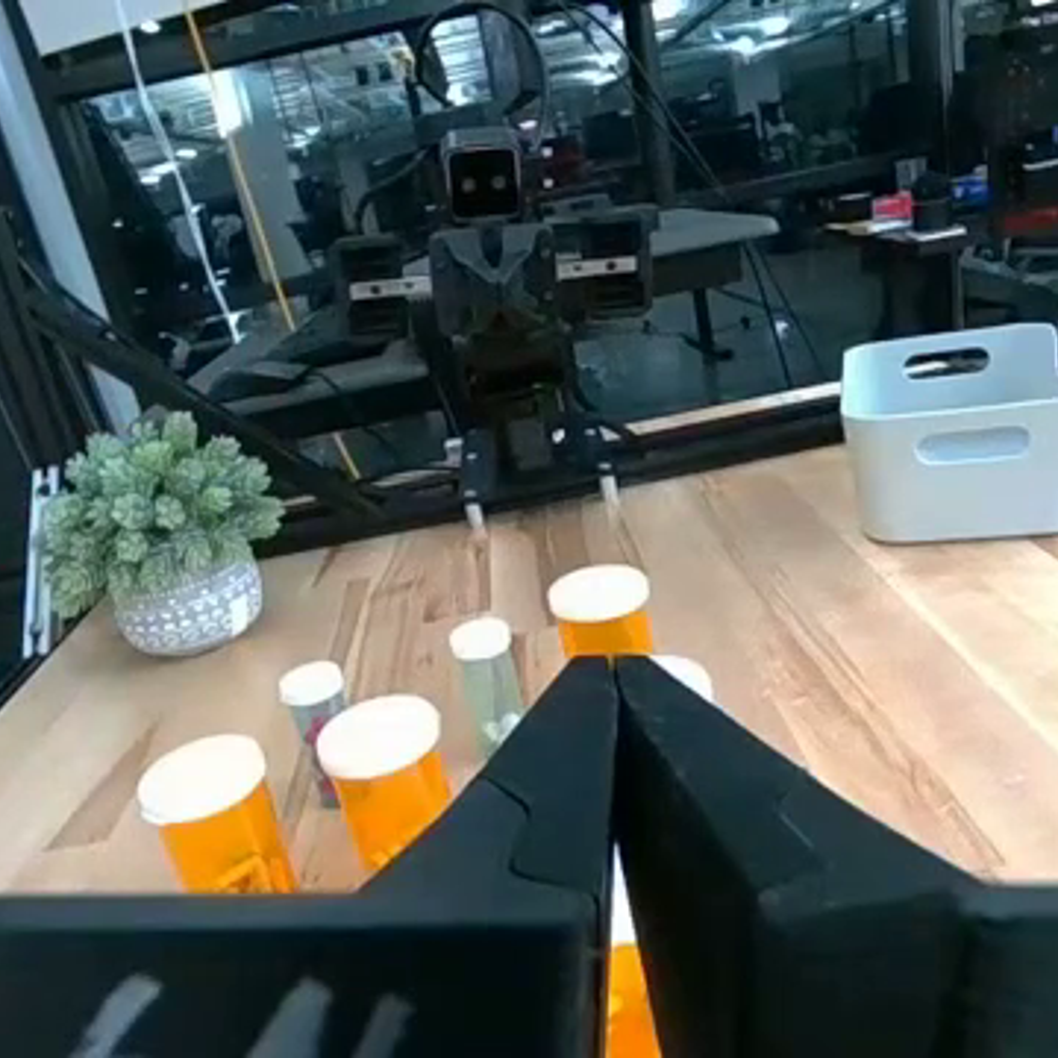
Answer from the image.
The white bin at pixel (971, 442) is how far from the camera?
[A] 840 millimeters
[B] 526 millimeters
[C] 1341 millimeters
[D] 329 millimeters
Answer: [B]
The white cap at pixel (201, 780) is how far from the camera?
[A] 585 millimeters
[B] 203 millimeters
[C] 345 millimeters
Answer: [C]
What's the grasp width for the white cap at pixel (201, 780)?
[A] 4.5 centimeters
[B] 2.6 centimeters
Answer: [A]
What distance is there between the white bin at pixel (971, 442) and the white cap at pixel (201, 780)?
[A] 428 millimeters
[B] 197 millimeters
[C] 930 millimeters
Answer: [A]
